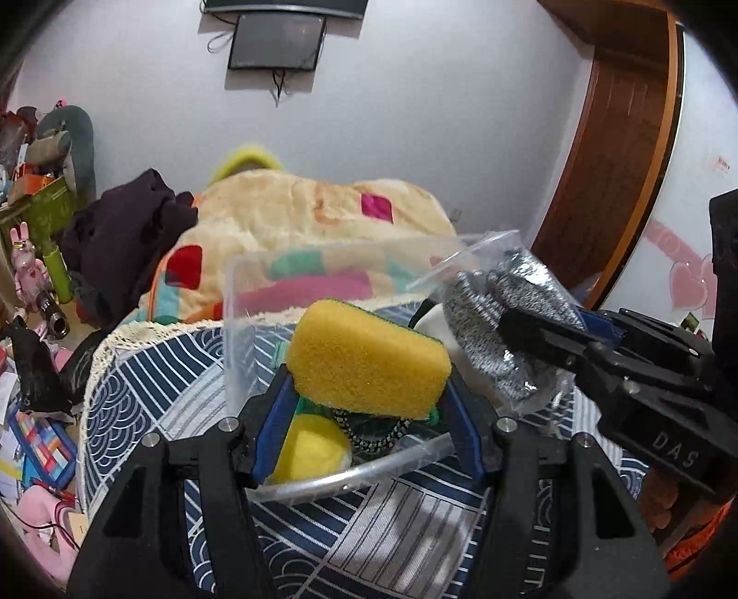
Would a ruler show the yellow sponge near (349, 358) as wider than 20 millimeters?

yes

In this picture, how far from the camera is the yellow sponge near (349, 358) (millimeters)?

103

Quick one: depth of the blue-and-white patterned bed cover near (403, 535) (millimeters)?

126

